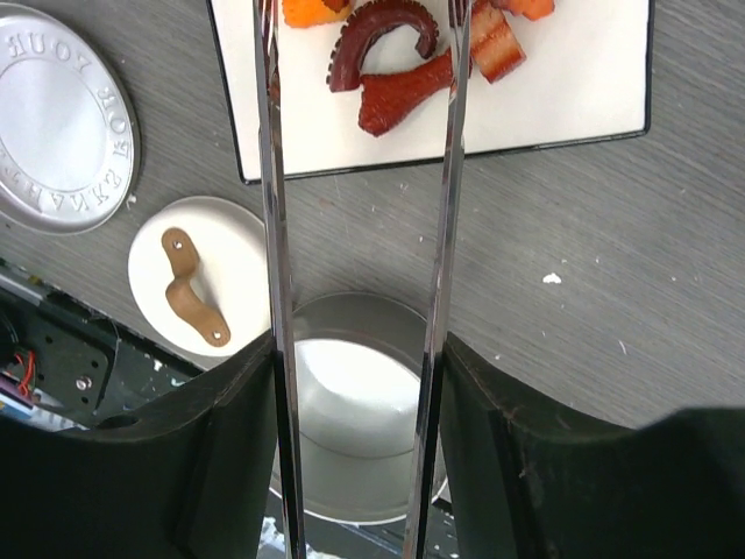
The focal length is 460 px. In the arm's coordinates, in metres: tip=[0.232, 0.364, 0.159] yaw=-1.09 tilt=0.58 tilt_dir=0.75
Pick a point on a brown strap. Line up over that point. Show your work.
Brown strap: pixel (205, 319)
Spot straight below the gripper: (403, 240)
Gap right in the picture ≈ -0.122 m
Gap up in the picture ≈ -0.049 m
Picture right, in the arm's axes = (cos(yaw), sin(yaw)) = (cos(-1.09), sin(-1.09)) = (0.462, -0.887)
Picture up, in the arm's axes = (-sin(yaw), cos(yaw)) = (0.887, 0.462)
Move = gap right × picture right + gap up × picture up = -0.122 × (0.462, -0.887) + (-0.049) × (0.887, 0.462) = (-0.100, 0.086) m
New position = tip + move = (0.232, 0.364) + (-0.100, 0.086) = (0.132, 0.450) m
Length of the move = √((-0.100)² + 0.086²) = 0.132 m
Already lined up (within 0.02 m)? 0.132 ≥ 0.02, so no
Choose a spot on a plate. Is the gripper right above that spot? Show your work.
Plate: pixel (580, 86)
Spot straight below the gripper: (403, 240)
Gap right in the picture ≈ 0.088 m
Gap up in the picture ≈ 0.086 m
Picture right, in the arm's axes = (cos(yaw), sin(yaw)) = (cos(-1.09), sin(-1.09)) = (0.462, -0.887)
Picture up, in the arm's axes = (-sin(yaw), cos(yaw)) = (0.887, 0.462)
Move = gap right × picture right + gap up × picture up = 0.088 × (0.462, -0.887) + 0.086 × (0.887, 0.462) = (0.117, -0.038) m
New position = tip + move = (0.232, 0.364) + (0.117, -0.038) = (0.349, 0.326) m
Length of the move = √(0.117² + (-0.038)²) = 0.123 m
Lined up (within 0.02 m)? 0.123 ≥ 0.02, so no
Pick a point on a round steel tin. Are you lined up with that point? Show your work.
Round steel tin: pixel (68, 136)
Spot straight below the gripper: (403, 240)
Gap right in the picture ≈ -0.221 m
Gap up in the picture ≈ 0.063 m
Picture right, in the arm's axes = (cos(yaw), sin(yaw)) = (cos(-1.09), sin(-1.09)) = (0.462, -0.887)
Picture up, in the arm's axes = (-sin(yaw), cos(yaw)) = (0.887, 0.462)
Move = gap right × picture right + gap up × picture up = -0.221 × (0.462, -0.887) + 0.063 × (0.887, 0.462) = (-0.046, 0.225) m
New position = tip + move = (0.232, 0.364) + (-0.046, 0.225) = (0.186, 0.589) m
Length of the move = √((-0.046)² + 0.225²) = 0.230 m
Lined up (within 0.02 m)? 0.230 ≥ 0.02, so no
